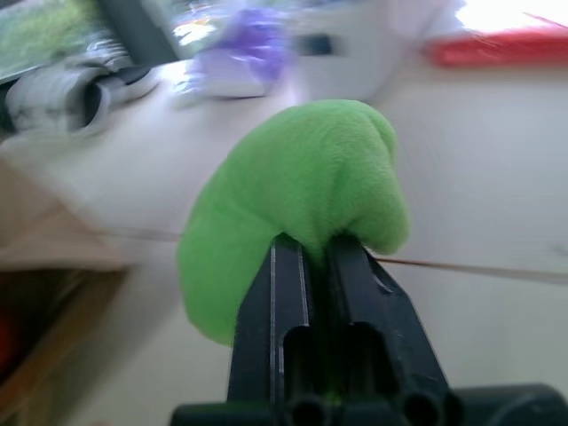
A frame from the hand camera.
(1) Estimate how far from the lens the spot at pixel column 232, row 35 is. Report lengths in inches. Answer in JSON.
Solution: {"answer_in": 15.9}
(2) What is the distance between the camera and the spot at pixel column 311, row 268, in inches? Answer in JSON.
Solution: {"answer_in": 3.3}
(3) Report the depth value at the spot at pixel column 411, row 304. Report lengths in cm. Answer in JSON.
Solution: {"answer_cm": 6.7}
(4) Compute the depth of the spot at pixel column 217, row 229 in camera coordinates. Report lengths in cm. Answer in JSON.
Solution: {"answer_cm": 10.8}
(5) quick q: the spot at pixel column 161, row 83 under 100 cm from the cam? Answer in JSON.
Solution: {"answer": true}
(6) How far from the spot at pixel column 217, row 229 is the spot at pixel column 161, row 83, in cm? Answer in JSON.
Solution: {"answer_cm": 54.4}
